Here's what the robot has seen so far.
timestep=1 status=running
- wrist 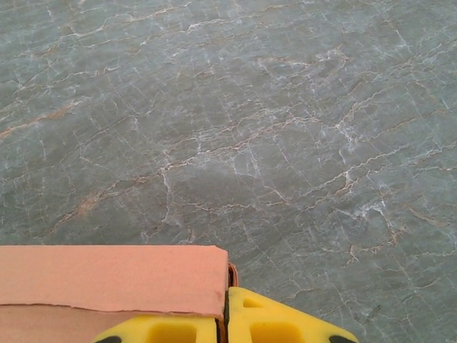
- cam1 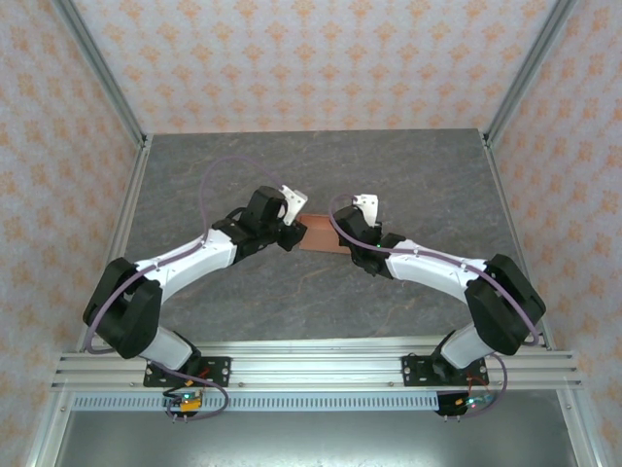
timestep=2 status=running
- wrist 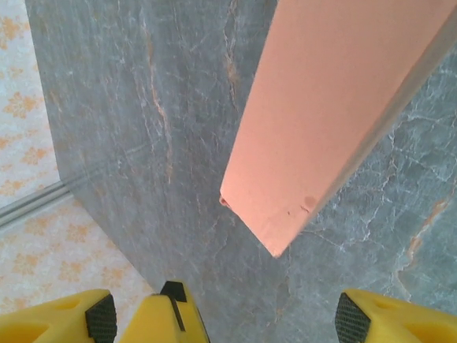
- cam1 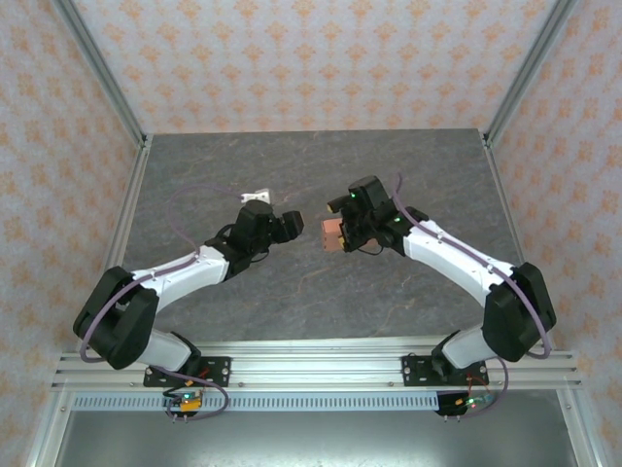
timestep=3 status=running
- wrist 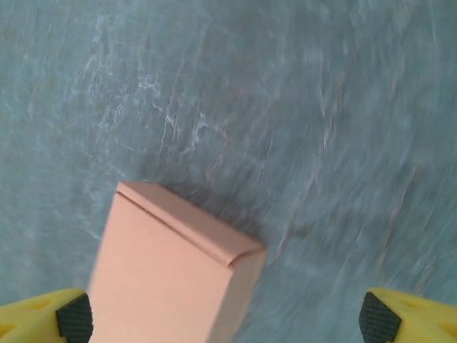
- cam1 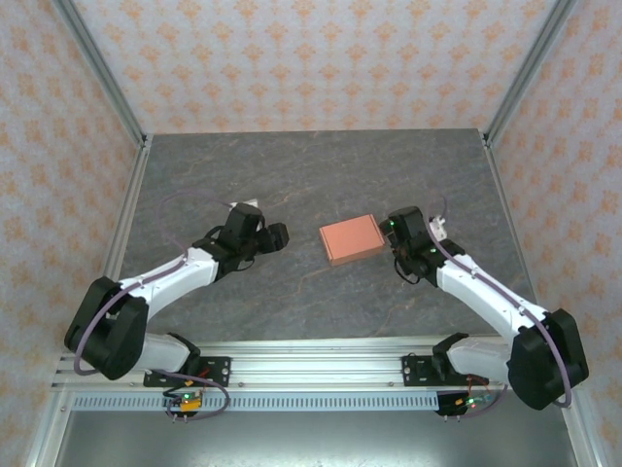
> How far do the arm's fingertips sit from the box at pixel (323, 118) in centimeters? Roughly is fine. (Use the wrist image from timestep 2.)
6 cm
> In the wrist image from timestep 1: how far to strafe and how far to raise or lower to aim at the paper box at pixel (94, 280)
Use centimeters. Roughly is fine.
left by 4 cm / up by 1 cm
